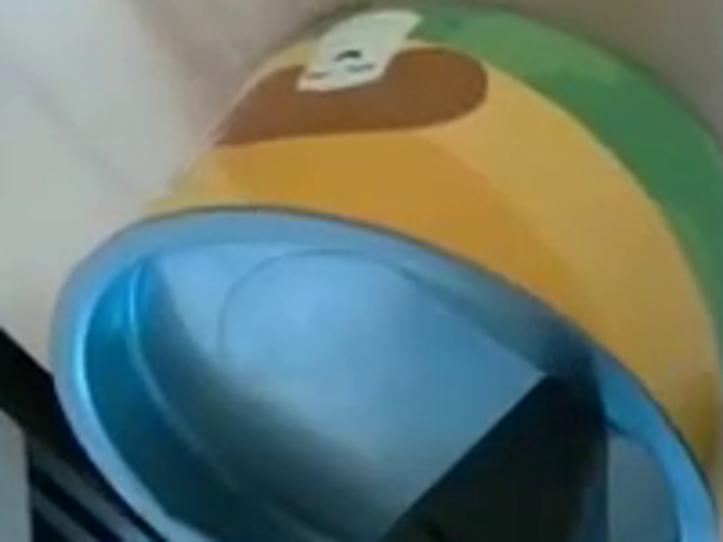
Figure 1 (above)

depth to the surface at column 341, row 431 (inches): 5
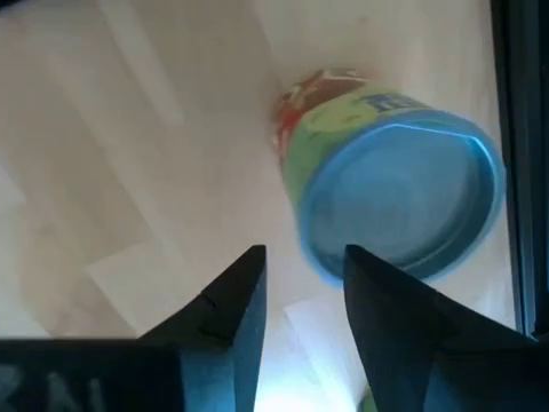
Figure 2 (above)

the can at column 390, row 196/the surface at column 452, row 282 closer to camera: can at column 390, row 196
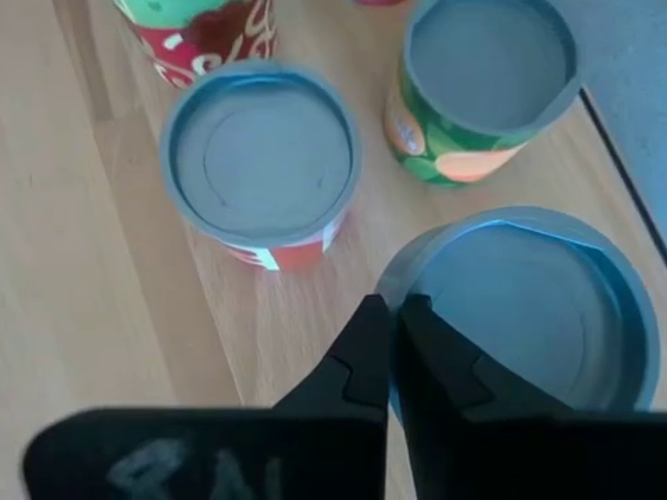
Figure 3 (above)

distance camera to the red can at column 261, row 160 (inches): 6
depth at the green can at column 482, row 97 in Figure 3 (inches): 6
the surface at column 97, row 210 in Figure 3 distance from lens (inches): 10
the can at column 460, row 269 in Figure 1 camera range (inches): 4
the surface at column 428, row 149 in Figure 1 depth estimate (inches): 4
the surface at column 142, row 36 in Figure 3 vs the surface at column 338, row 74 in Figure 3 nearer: surface at column 142, row 36 in Figure 3
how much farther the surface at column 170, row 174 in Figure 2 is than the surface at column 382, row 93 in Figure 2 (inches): 2
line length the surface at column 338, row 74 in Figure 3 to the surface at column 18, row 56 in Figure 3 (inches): 8
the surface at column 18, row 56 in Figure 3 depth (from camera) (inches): 10
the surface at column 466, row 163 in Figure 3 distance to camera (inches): 7
